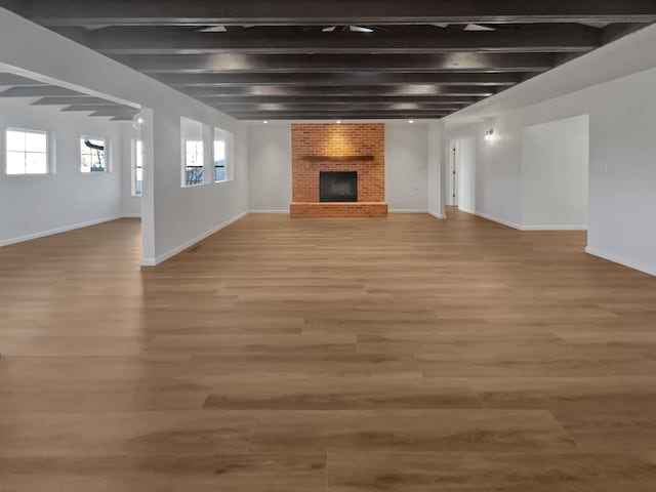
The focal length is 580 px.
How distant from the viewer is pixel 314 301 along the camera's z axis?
5.09 metres

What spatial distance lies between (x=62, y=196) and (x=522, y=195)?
8.64 meters

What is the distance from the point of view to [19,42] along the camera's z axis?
13.7 ft

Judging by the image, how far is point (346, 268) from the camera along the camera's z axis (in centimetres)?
688

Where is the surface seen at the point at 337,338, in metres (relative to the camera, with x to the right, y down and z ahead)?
(0.07, 0.64, 3.96)

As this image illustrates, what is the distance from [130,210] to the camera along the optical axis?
45.5ft

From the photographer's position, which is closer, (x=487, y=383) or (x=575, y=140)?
(x=487, y=383)

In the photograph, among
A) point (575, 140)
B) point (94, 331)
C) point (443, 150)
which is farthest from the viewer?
point (443, 150)

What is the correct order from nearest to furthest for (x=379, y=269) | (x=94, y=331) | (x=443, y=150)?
(x=94, y=331), (x=379, y=269), (x=443, y=150)

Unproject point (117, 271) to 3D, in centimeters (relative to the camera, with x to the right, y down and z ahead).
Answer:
(-247, 29, 674)

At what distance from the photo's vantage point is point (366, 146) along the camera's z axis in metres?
15.0

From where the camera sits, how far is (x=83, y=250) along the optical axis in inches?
330

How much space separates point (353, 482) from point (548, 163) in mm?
9705

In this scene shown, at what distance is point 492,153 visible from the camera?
41.3 ft

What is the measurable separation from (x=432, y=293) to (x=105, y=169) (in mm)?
9878

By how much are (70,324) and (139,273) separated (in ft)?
7.61

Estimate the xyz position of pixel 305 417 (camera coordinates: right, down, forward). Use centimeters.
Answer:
(-10, 79, 267)

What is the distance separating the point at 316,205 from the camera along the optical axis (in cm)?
1417

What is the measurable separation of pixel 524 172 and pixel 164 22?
8.05 meters

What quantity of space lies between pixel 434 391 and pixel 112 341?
7.22 feet

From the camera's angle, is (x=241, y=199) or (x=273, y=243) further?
(x=241, y=199)

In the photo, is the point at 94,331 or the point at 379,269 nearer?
the point at 94,331

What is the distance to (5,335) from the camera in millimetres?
4043
